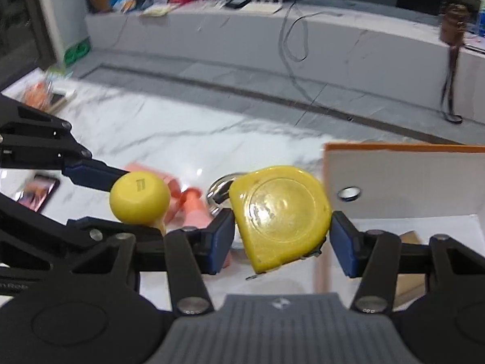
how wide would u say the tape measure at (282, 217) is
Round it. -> The true width of the tape measure at (282, 217) is 0.04 meters.
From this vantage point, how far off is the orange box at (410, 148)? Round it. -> Looking through the camera, the orange box at (410, 148) is about 0.27 meters away.
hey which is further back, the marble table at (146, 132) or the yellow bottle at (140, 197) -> Between the marble table at (146, 132) and the yellow bottle at (140, 197), the object deeper in the scene is the marble table.
